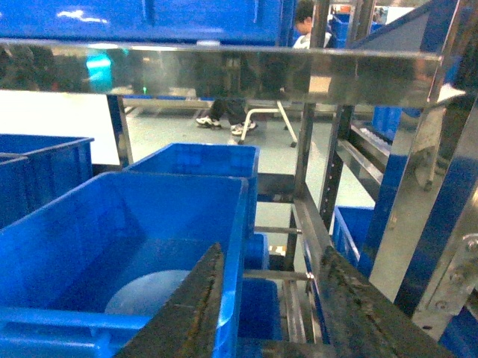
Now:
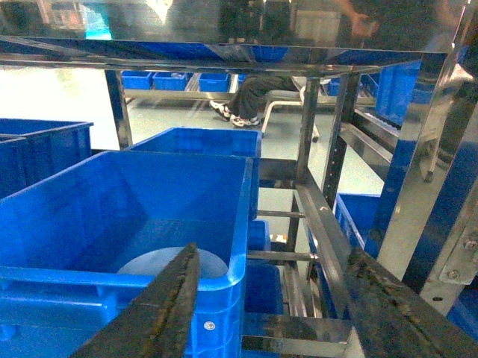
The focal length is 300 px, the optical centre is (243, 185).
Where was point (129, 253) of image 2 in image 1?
[126, 274]
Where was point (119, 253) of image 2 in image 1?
[116, 275]
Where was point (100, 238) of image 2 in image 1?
[98, 259]
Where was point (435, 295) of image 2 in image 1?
[424, 324]
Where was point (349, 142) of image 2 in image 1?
[346, 161]
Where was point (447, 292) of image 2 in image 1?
[436, 321]
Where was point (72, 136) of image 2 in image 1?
[73, 152]
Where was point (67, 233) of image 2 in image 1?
[65, 257]
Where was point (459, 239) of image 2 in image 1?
[446, 271]
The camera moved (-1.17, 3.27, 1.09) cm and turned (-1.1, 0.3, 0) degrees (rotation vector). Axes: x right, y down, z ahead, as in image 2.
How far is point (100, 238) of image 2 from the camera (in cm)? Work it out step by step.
In image 1: (98, 259)
Lens distortion: small
With the camera's turn undone = (98, 259) rotated by (1.1, -0.3, 0) degrees = (97, 253)
Parallax in y = 253 - 238 = 15 px
Pixels from centre = 253 - 185 = 68 px
Depth = (focal length * move down - pixels from centre * move ahead) / parallax = (300 * 3.27 - 68 * 1.09) / 15 = (981 - 74.12) / 15 = 906.88 / 15 = 60.5 cm
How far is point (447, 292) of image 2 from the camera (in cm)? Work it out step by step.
In image 1: (436, 321)
Lens distortion: small
With the camera's turn undone = (436, 321) rotated by (1.1, -0.3, 0) degrees = (432, 314)
Parallax in y = 314 - 292 = 22 px
Pixels from centre = 314 - 185 = 129 px
Depth = (focal length * move down - pixels from centre * move ahead) / parallax = (300 * 3.27 - 129 * 1.09) / 22 = (981 - 140.61) / 22 = 840.39 / 22 = 38.2 cm
